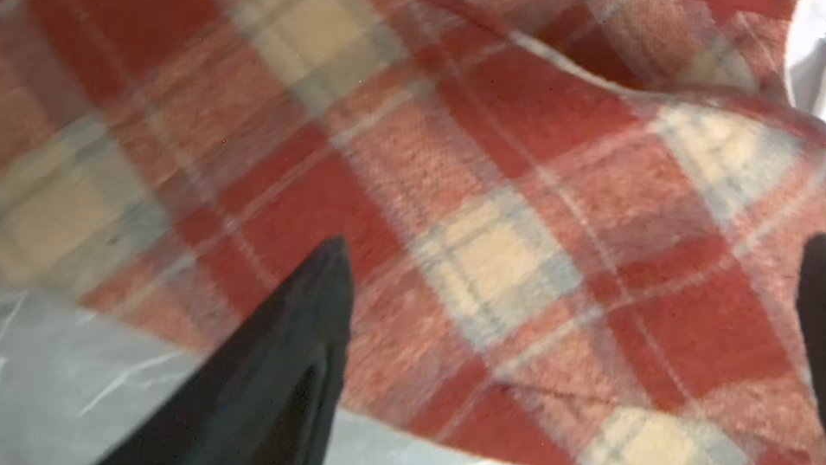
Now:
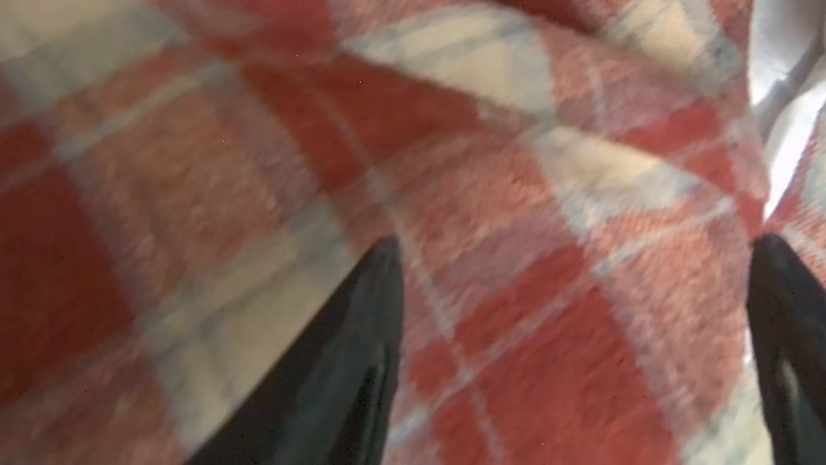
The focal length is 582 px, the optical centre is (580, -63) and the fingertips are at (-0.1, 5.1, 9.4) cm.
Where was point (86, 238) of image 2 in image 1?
[362, 196]
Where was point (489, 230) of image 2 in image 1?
[639, 212]
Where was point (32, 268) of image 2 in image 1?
[336, 216]
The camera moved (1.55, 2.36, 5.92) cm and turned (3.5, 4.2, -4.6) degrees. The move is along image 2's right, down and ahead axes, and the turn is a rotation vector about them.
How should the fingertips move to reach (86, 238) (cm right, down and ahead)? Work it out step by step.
Same point in image 1: (362, 196)
Lens distortion: small
Without the rotation = (362, 196) rotated by (-3.5, -4.2, 4.6) degrees = (281, 228)
Disparity in x = 281 - 86 = 195 px
Pixels from centre = 281 - 580 = -299 px
Depth = (focal length * move right - pixels from centre * move ahead) / disparity = (582 * 1.55 - (-299) * 5.92) / 195 = (902.1 - (-1770.08)) / 195 = 2672.18 / 195 = 13.7 cm
Right of the camera ~ -11.6 cm
Down from the camera ~ 6.6 cm
From the fingertips = (right, down, depth) - fingertips = (-11.6, 6.6, 13.7) - (-0.1, 5.1, 9.4) = (-11.5, 1.5, 4.3) cm
Between the fingers? no
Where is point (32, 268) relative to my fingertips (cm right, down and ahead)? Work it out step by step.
Same point in image 1: (336, 216)
Lens distortion: small
Without the rotation = (336, 216) rotated by (-3.5, -4.2, 4.6) degrees = (250, 248)
Disparity in x = 250 - 32 = 218 px
Pixels from centre = 250 - 580 = -330 px
Depth = (focal length * move right - pixels from centre * move ahead) / disparity = (582 * 1.55 - (-330) * 5.92) / 218 = (902.1 - (-1953.6)) / 218 = 2855.7 / 218 = 13.1 cm
Right of the camera ~ -12.3 cm
Down from the camera ~ 7.0 cm
From the fingertips = (right, down, depth) - fingertips = (-12.3, 7.0, 13.1) - (-0.1, 5.1, 9.4) = (-12.2, 1.9, 3.7) cm
Between the fingers? no
